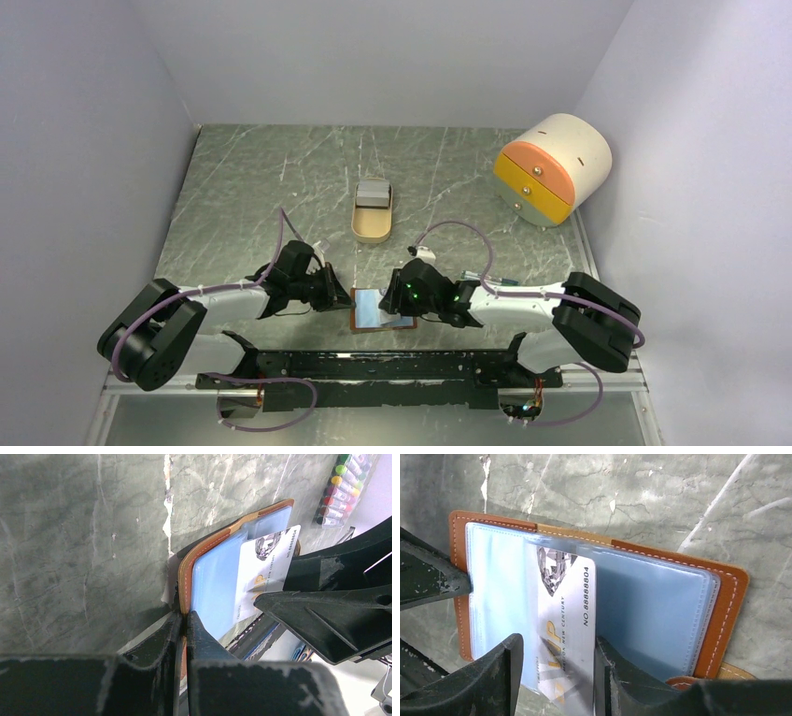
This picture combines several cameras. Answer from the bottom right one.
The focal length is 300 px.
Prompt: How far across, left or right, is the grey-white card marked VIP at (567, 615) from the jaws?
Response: Right: 0.2 inches.

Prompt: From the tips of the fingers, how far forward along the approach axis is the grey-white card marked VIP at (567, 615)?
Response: About 0.2 inches.

